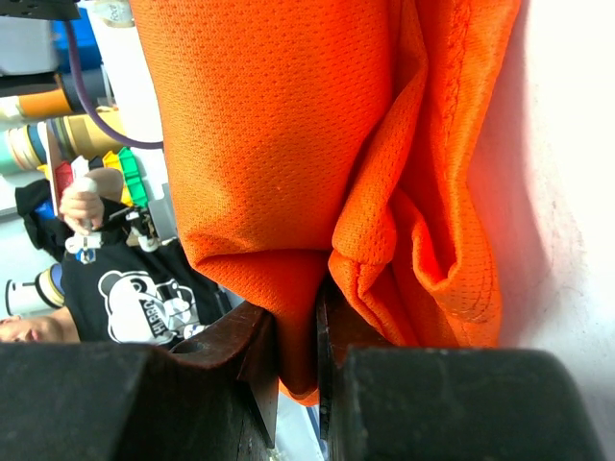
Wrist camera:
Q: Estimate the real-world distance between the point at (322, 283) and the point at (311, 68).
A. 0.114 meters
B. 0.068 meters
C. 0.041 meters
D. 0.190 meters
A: B
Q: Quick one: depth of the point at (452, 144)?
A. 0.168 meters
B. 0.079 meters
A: B
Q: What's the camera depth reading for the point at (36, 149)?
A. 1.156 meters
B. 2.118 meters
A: B
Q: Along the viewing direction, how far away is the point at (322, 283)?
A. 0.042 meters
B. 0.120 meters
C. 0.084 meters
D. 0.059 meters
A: B
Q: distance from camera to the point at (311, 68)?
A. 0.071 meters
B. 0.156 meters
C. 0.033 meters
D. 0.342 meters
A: A
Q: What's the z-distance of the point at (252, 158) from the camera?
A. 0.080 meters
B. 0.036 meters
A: A
